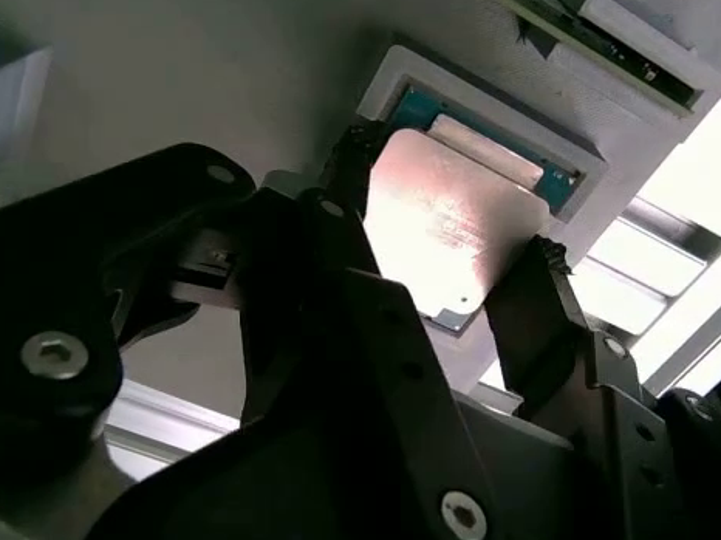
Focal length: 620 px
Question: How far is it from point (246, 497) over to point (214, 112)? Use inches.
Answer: ~4.2 inches

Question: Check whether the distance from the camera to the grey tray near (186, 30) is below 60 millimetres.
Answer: no

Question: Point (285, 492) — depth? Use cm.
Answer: ~6.6 centimetres

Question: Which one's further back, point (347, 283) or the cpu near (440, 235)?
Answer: the cpu near (440, 235)

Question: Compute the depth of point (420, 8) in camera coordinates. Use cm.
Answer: ~13.3 centimetres

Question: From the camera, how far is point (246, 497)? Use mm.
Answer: ~63 millimetres

